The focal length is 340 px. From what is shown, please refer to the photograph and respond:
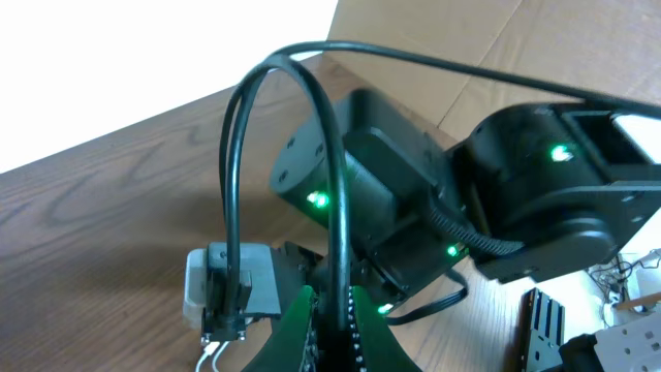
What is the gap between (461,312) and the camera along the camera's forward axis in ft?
1.80

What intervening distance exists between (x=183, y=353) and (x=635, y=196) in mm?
429

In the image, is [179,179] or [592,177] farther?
[179,179]

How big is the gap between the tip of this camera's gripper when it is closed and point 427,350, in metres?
0.46

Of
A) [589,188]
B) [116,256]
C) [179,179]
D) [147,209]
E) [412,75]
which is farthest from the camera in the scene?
[412,75]

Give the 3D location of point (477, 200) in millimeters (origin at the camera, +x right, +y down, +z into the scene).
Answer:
(74, 8, 172)

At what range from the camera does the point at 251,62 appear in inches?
29.94

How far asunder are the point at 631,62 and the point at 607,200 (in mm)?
750

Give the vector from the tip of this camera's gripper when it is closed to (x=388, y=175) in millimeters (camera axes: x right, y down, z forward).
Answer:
(25, -39, 52)

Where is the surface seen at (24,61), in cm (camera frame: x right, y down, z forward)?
(-37.1, -15.0, 40.0)

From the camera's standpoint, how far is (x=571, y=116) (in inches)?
6.53

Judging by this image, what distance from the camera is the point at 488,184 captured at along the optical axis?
168 mm

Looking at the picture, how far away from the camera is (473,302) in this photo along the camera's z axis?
1.877ft

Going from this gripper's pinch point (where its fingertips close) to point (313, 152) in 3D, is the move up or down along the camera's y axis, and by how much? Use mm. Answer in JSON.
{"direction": "up", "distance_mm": 49}

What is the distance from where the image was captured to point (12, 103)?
0.42 metres

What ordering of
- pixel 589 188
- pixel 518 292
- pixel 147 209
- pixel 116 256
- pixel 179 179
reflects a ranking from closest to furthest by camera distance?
1. pixel 589 188
2. pixel 116 256
3. pixel 147 209
4. pixel 179 179
5. pixel 518 292

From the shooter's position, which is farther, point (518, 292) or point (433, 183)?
point (518, 292)

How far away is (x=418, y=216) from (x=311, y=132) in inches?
2.69

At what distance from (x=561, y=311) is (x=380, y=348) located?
0.70 meters

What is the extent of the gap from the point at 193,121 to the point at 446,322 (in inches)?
22.56

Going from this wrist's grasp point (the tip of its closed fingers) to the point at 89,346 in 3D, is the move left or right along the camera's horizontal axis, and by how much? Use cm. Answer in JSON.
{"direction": "left", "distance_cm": 26.3}

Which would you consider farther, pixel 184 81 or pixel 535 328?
pixel 184 81

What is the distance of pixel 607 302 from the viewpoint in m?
2.01

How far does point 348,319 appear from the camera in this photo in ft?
0.27

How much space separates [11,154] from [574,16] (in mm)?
993

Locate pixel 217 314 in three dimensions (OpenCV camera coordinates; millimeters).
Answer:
(-62, 69, 181)

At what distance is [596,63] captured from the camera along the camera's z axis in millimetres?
685
